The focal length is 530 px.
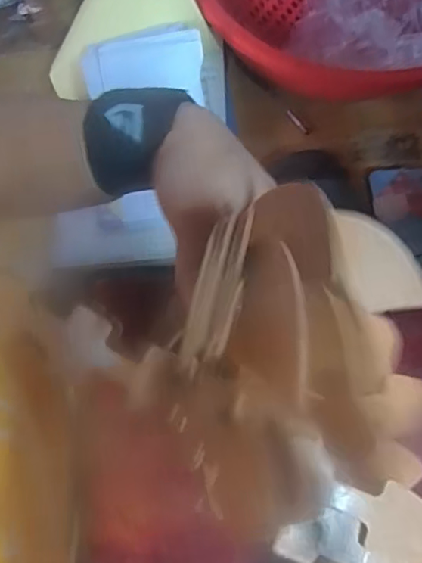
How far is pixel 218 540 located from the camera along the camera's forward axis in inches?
13.30

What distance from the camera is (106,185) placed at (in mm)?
312

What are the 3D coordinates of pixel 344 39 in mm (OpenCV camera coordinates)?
(144, -269, 583)

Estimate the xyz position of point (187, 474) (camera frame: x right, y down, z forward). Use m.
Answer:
(-0.018, 0.124, 0.355)

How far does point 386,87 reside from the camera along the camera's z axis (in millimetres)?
591

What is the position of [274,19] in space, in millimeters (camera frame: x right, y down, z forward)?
(72, -309, 607)

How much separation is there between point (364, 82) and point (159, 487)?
1.533 ft

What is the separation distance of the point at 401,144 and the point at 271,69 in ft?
0.71

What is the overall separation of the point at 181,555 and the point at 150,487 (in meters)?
0.04

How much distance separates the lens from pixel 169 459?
0.36 metres

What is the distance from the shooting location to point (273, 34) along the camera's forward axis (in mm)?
620

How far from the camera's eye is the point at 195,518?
345 mm

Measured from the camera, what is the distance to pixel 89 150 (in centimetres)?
29.6

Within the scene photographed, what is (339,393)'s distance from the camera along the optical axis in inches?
8.16

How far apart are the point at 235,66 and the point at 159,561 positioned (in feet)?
1.95

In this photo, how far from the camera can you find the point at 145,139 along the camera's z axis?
29.4 centimetres
